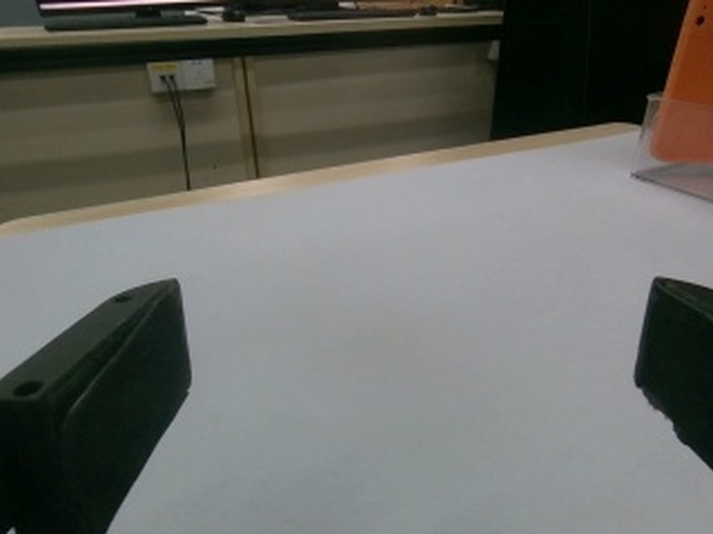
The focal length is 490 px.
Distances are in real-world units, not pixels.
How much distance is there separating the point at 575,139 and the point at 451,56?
1.19 metres

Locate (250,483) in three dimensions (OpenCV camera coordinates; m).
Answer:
(-0.040, 0.082, 0.183)

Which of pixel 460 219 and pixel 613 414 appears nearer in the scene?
pixel 613 414

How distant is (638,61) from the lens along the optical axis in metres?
1.14

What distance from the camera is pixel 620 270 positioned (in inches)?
12.05

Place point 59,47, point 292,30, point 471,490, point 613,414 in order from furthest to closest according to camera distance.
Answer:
point 292,30 > point 59,47 > point 613,414 > point 471,490

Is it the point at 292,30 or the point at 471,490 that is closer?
the point at 471,490

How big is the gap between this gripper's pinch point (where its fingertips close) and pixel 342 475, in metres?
0.10

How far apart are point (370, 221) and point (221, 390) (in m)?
0.19

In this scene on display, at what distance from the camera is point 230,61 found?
53.49 inches

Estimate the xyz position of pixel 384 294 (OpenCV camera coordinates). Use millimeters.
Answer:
(17, 17, 287)

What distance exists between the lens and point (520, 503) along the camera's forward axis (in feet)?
0.57

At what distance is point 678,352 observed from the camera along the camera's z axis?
80mm

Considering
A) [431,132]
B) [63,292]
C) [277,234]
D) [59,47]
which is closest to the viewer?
[63,292]

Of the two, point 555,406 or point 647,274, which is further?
point 647,274

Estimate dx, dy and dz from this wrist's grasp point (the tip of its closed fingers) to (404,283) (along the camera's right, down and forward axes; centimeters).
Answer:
(1.8, 0.3, 18.5)

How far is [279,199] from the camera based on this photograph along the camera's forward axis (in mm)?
413

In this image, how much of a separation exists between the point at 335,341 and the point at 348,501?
91 millimetres

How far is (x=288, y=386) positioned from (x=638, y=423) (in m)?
0.15

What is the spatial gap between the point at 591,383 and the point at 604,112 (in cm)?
125.9

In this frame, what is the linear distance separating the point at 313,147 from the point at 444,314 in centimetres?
140.9

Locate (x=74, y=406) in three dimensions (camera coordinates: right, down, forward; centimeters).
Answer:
(-3.6, 1.8, 6.2)

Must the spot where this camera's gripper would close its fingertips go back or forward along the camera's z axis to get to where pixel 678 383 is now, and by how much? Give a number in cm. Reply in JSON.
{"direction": "back", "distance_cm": 3.3}

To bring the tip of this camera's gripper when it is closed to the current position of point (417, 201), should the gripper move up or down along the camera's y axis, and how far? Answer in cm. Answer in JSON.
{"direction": "up", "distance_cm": 6.2}

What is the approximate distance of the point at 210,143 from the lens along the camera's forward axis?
4.703 feet

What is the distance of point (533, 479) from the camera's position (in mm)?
181

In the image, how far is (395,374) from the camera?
23.0 cm
